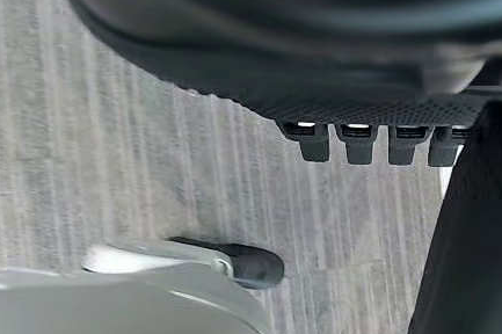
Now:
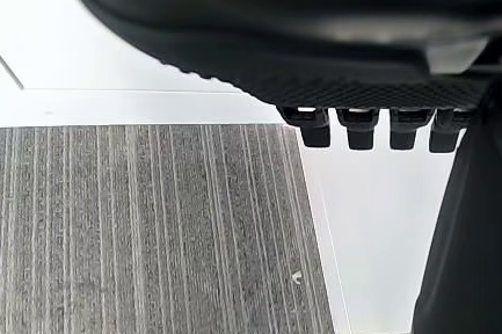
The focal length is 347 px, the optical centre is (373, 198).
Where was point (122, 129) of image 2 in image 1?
out of view
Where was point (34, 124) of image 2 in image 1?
out of view
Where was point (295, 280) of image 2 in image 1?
hidden
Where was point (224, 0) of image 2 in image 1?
on the gripper
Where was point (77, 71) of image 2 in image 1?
out of view
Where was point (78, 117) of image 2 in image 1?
out of view
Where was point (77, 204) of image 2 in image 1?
out of view
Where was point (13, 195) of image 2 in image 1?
out of view
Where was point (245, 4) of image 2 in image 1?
on the gripper
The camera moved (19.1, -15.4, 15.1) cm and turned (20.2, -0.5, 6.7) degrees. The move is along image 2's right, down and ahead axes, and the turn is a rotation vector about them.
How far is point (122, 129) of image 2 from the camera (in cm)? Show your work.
Same point in image 1: out of view, so can't triangulate
Depth by eye: about 58.5 cm
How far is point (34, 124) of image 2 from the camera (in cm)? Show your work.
Same point in image 1: out of view, so can't triangulate
Depth by eye: about 53.9 cm
